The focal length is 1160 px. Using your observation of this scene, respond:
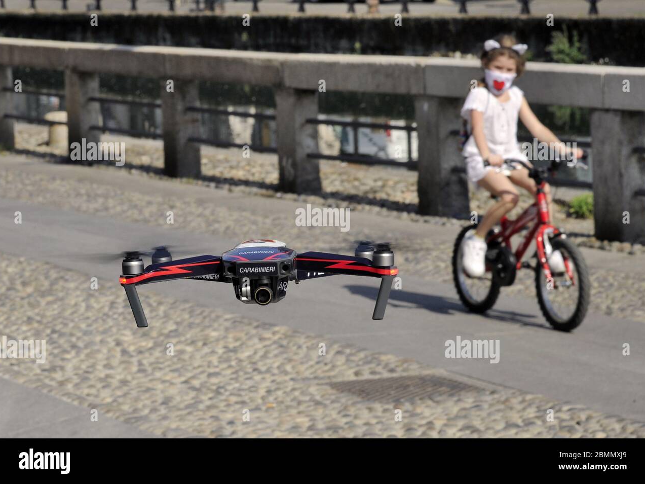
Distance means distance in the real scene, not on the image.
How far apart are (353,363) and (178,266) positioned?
226 inches

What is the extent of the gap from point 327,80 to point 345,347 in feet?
21.1

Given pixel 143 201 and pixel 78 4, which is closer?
pixel 143 201

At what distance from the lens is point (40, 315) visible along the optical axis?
325 inches

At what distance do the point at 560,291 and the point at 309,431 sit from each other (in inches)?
101

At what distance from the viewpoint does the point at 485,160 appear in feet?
13.6

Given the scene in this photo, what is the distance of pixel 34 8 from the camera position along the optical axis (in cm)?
4888

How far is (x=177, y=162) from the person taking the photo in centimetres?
1480

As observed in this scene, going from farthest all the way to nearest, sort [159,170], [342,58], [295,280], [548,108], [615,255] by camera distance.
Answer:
1. [548,108]
2. [159,170]
3. [342,58]
4. [615,255]
5. [295,280]

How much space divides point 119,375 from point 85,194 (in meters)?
1.34

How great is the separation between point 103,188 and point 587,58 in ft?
78.4

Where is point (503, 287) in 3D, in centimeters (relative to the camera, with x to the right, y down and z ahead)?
(140, 35, 895)

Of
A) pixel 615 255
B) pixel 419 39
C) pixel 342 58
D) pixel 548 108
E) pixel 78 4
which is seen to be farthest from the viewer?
pixel 78 4

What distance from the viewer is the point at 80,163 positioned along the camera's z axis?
16141mm

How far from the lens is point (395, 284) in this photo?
4.52 feet

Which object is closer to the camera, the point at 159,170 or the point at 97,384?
the point at 97,384

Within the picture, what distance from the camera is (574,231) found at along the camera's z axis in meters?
11.9

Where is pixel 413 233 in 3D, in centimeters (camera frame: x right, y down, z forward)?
(81, -7, 1034)

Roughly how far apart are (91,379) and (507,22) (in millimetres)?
27709

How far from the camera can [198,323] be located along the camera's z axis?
7.88 meters

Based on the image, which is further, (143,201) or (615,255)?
(615,255)

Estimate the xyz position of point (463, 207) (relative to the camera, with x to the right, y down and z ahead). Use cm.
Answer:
(153, -38, 1264)

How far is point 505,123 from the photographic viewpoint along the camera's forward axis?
4.41m
